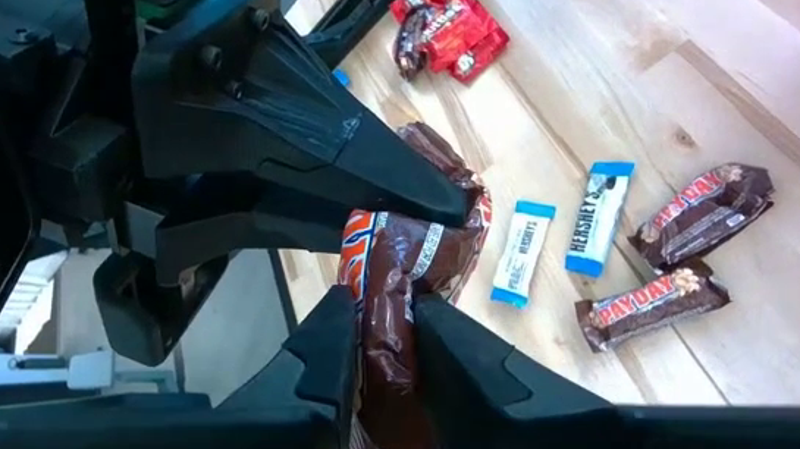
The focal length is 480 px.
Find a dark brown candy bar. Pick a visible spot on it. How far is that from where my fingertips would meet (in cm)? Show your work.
Where the fingertips would meet: at (396, 314), depth ≈ 10.9 cm
Dark brown candy bar: at (683, 294), depth ≈ 32.7 cm
Forward = object depth − fingertip depth = 32.7 − 10.9 = 21.8 cm
Right of the fingertips ≈ 22.0 cm
Down from the fingertips ≈ 2.4 cm
Distance = √(forward² + right² + down²) = √(21.8² + 22.0² + 2.4²) = 31.1 cm
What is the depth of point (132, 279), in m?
0.157
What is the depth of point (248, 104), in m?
0.119
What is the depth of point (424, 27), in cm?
52.8
